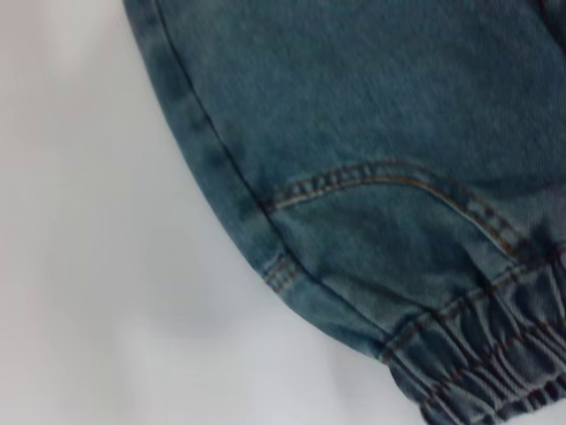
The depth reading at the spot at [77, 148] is 10.8 in.
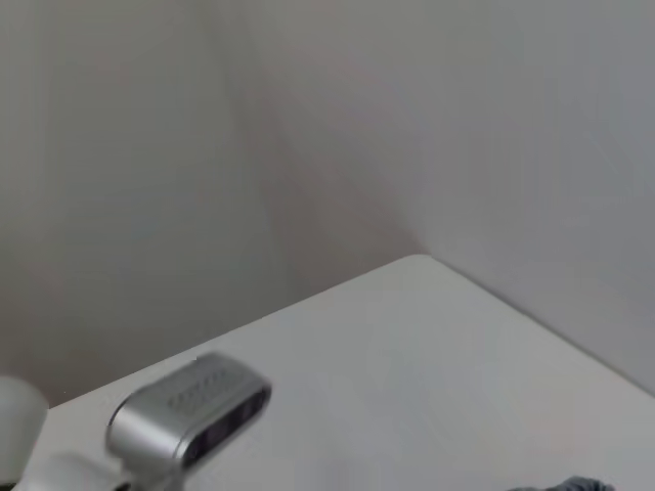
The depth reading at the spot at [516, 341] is 24.0 in.
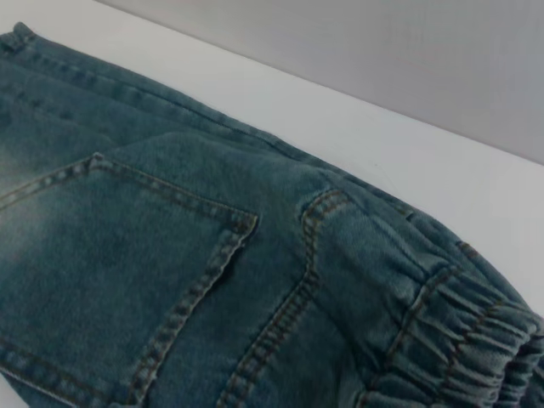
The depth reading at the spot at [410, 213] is 11.3 in.
